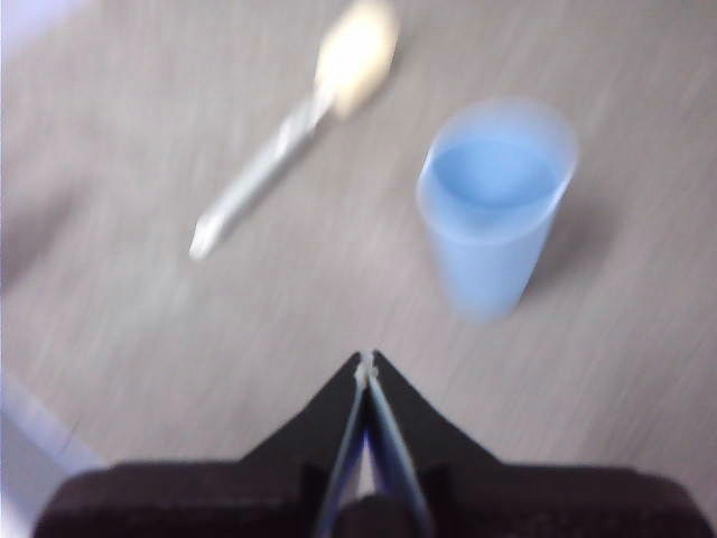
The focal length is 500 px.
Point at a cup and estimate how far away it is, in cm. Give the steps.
Pixel: (499, 167)
Edges: (421, 175), (550, 227)
Size in the image = sqrt((550 - 421)^2 + (227 - 175)^2) = 139 px
Actual size: about 8.3 cm
Distance = focal length * actual size / size in the image = 500 * 8.3 / 139 = 29.9 cm
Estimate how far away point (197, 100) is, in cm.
60.1
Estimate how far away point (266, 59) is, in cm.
62.4
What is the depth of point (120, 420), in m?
0.370
